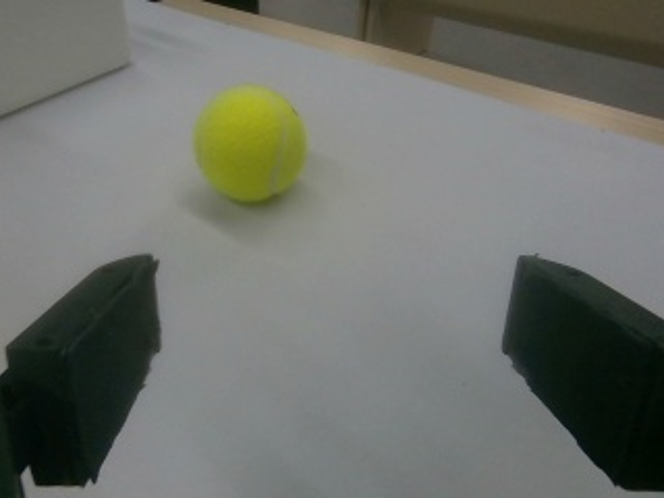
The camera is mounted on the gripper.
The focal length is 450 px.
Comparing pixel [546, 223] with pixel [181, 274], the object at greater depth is pixel [546, 223].
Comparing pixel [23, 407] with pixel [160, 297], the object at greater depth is pixel [160, 297].
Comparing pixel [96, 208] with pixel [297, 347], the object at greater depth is pixel [96, 208].
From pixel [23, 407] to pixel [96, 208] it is 24.1 cm.
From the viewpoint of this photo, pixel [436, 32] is 232.3 cm away.
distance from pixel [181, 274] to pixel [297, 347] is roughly 7.7 cm
